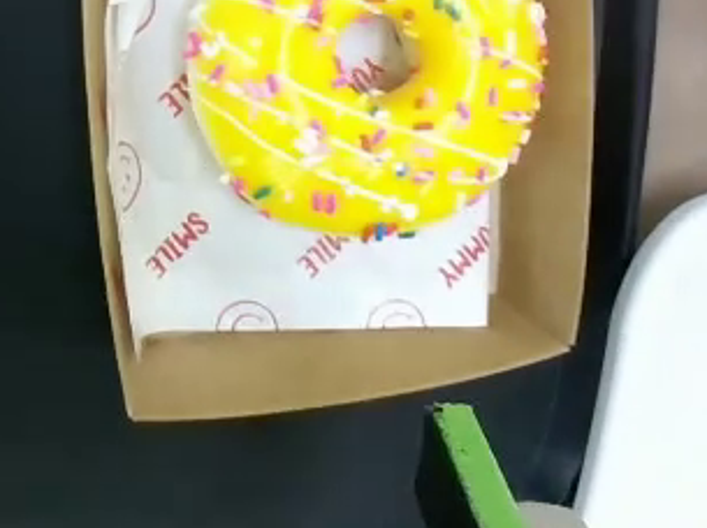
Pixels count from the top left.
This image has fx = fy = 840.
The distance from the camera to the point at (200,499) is 26 cm.
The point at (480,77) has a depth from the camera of 21 cm.
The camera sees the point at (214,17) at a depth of 19 cm.
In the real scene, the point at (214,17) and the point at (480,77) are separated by 7 cm, point to point.
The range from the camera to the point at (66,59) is 21 cm.
